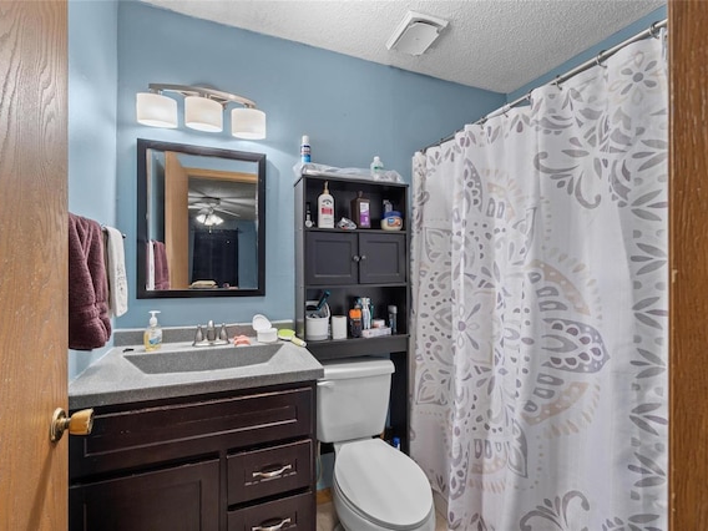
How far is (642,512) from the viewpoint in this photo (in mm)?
987

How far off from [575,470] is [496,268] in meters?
0.75

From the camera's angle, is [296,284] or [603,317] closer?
[603,317]

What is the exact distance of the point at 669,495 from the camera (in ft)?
1.12

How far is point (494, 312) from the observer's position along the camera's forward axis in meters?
1.48

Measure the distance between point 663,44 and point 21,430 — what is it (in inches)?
66.0

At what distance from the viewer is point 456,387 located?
1566mm

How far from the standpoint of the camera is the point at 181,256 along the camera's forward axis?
5.17 feet

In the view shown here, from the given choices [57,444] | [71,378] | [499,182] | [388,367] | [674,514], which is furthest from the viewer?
[388,367]

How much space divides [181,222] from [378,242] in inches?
40.1

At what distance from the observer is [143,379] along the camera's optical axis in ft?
3.50

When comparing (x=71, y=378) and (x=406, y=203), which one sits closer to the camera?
(x=71, y=378)

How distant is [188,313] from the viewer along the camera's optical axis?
1.58 m

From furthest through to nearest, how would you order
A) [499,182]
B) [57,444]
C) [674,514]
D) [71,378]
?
[499,182] > [71,378] > [57,444] > [674,514]

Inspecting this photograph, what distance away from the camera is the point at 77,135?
1.04m

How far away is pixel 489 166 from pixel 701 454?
1330 millimetres

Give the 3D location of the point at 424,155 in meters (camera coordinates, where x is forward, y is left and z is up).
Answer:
(1.95, -0.41, 0.65)

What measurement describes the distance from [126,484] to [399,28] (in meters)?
2.21

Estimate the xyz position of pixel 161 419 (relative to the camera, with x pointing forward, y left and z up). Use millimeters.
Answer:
(1013, 615, -490)

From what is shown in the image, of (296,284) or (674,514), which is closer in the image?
(674,514)

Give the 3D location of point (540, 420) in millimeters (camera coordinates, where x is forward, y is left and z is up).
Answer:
(1236, -682, -571)

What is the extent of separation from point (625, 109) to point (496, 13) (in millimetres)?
973

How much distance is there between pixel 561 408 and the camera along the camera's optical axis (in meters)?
1.19
